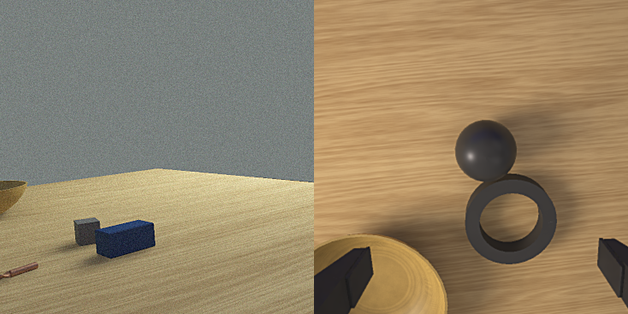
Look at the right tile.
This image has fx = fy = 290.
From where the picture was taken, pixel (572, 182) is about 36 centimeters away.
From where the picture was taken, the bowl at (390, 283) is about 39 centimeters away.
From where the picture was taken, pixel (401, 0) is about 31 centimeters away.
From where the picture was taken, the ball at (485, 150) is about 28 centimeters away.
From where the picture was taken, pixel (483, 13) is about 32 centimeters away.
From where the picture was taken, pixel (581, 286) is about 40 centimeters away.
